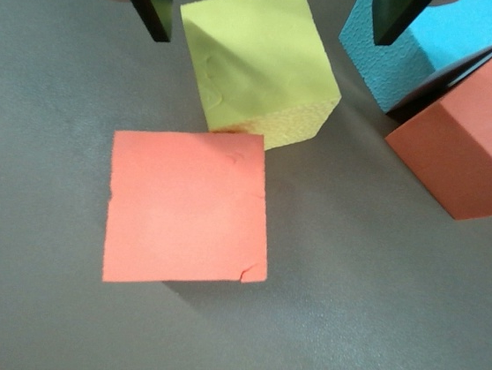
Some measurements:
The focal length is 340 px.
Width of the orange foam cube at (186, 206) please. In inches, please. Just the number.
2.4

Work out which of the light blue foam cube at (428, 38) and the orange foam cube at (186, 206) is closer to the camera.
orange foam cube

